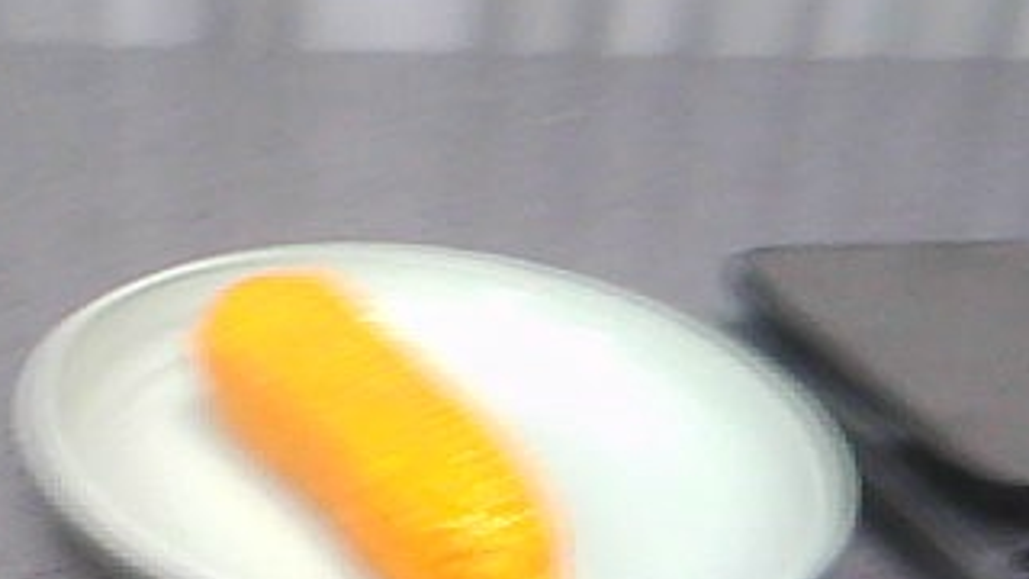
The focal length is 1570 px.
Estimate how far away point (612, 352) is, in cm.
45.5
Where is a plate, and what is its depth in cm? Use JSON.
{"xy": [699, 477], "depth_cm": 41.4}
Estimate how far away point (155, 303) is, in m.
0.435
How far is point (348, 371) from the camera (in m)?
0.373
